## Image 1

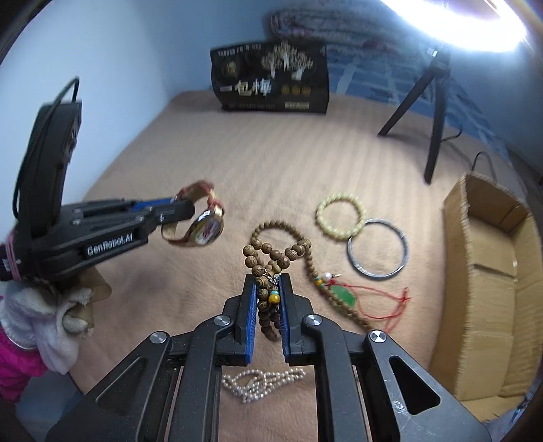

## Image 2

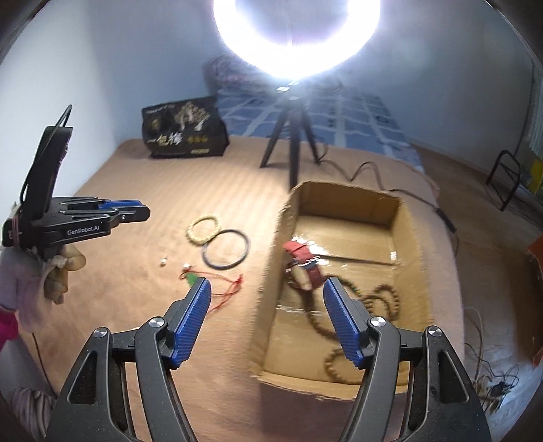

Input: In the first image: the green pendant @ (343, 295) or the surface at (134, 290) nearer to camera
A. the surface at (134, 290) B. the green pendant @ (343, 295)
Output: B
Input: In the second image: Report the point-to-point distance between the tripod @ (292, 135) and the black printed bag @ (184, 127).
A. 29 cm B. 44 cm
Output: A
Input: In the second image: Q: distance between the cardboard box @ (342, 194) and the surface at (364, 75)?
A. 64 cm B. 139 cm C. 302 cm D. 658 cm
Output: B
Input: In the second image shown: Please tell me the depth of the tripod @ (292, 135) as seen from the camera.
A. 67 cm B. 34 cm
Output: B
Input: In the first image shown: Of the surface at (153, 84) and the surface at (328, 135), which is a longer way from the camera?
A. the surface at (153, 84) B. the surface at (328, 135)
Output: A
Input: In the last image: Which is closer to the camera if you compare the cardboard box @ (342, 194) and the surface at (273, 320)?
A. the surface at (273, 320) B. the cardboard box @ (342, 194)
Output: A
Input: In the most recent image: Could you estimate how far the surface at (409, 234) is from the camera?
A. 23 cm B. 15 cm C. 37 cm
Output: A
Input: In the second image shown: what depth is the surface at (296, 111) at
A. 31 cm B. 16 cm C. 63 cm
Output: A
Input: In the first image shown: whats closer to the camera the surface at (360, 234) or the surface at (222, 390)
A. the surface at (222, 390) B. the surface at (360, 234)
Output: A
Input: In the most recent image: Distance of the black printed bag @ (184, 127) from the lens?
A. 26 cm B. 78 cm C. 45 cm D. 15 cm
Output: C
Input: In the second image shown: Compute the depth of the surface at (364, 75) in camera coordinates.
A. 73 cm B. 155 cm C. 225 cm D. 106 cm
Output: D
